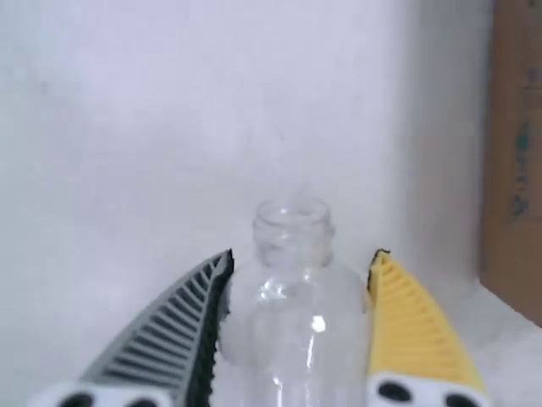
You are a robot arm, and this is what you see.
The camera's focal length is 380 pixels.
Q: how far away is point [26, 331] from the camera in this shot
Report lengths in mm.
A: 173 mm
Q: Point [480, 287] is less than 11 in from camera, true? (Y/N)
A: Y
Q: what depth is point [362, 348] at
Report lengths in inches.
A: 3.7 in
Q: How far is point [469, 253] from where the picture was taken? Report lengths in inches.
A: 6.0 in
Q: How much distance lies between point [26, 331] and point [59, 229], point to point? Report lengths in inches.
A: 2.1 in
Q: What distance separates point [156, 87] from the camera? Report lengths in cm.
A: 14.7 cm
